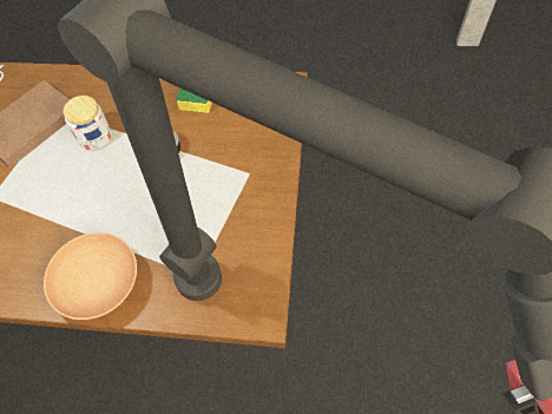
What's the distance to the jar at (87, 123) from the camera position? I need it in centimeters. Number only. 112.2
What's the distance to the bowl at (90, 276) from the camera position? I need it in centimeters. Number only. 103.5
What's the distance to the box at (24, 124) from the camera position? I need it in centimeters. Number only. 120.0
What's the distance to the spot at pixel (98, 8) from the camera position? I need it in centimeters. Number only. 44.7
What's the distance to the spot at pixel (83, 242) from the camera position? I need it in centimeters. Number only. 104.3
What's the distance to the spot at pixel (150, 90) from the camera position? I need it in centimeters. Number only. 53.4
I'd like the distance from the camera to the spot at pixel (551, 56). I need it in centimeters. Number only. 245.2
